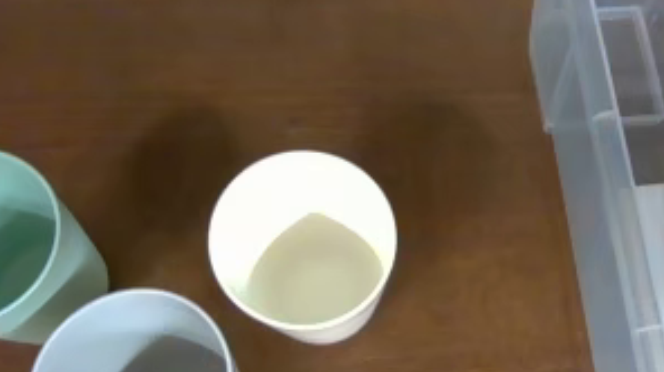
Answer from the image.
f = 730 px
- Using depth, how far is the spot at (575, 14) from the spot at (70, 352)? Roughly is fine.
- approx. 241 mm
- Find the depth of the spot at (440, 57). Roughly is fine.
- approx. 434 mm
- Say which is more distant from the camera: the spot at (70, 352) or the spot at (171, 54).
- the spot at (171, 54)
